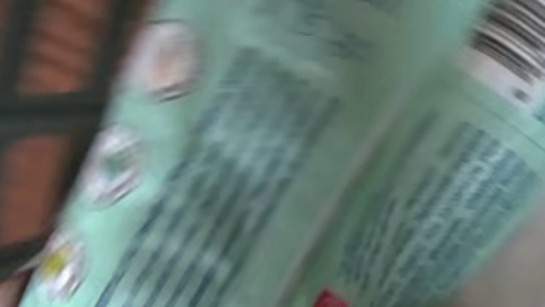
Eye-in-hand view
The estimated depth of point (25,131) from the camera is 13.3 cm.
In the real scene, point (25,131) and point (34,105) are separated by 0.6 cm, point to point.
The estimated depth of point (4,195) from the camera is 13.6 cm.
